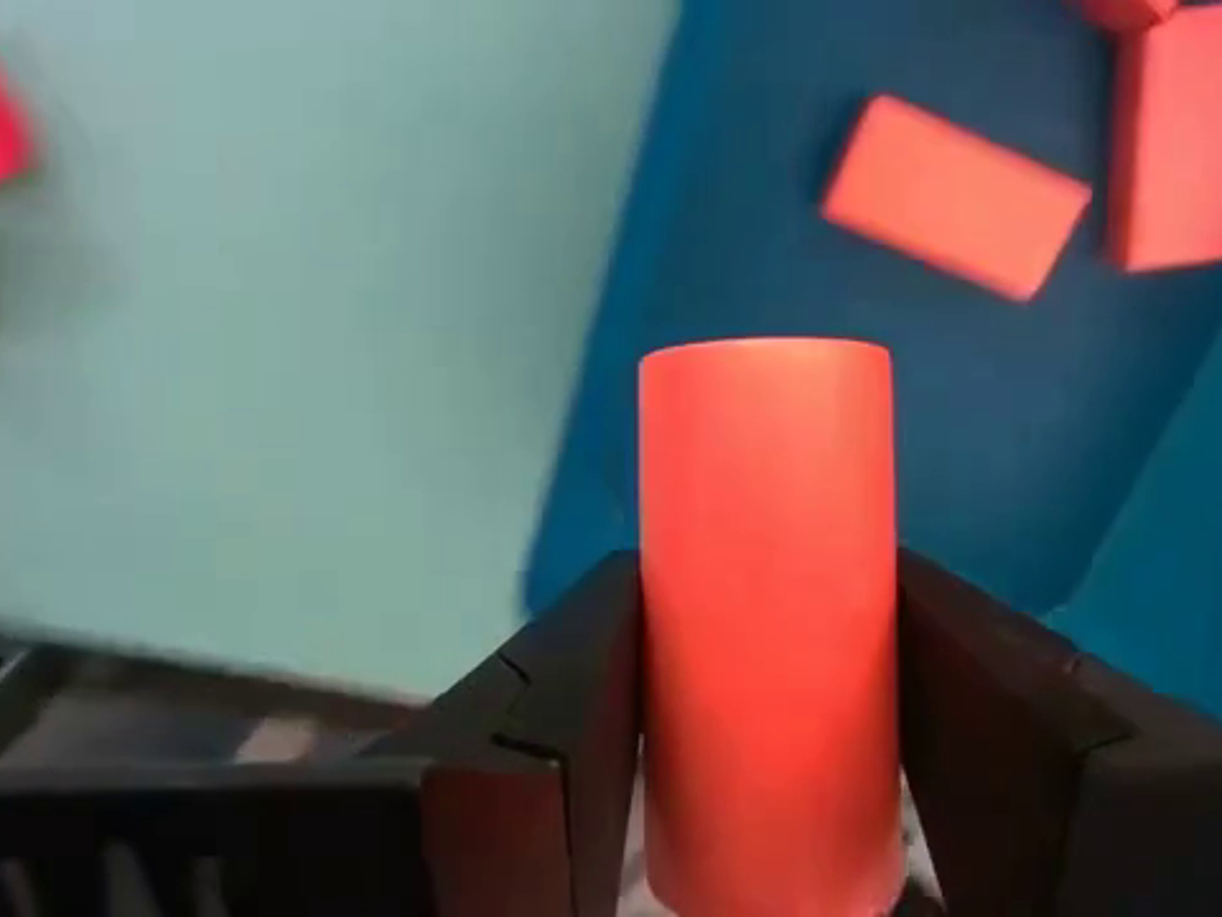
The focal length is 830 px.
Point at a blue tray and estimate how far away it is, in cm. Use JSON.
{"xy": [1164, 485], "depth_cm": 26.0}
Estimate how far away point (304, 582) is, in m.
0.288
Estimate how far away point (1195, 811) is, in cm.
4.9
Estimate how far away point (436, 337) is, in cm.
25.0
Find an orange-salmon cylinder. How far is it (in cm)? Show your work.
Position in the image: (765, 587)
Edge pixels: (645, 629), (895, 627)
Apparent size = sqrt((895 - 645)^2 + (629 - 627)^2) = 250 px
Physical size: about 2.7 cm
Distance from the camera = focal length * physical size / apparent size = 830 * 2.7 / 250 = 9.0 cm
